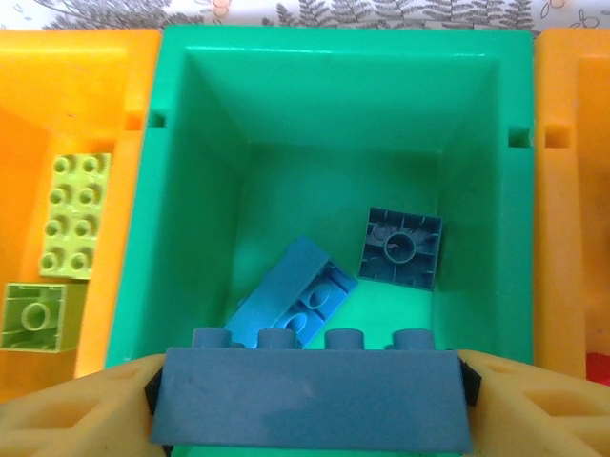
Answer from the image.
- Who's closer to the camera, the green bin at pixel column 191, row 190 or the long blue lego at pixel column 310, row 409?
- The long blue lego
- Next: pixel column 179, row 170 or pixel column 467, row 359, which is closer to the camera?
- Pixel column 467, row 359
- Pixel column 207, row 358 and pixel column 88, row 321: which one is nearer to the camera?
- Pixel column 207, row 358
